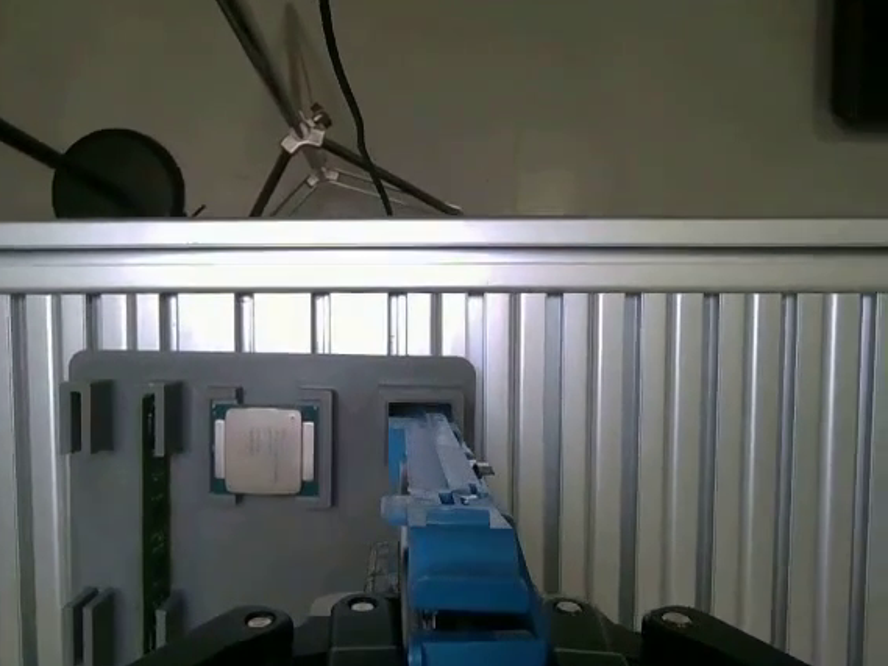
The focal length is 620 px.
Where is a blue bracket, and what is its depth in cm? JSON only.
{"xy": [476, 624], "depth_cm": 10.7}
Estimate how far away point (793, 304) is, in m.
0.320
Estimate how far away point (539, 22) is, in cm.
111.6
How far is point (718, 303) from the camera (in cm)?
32.0
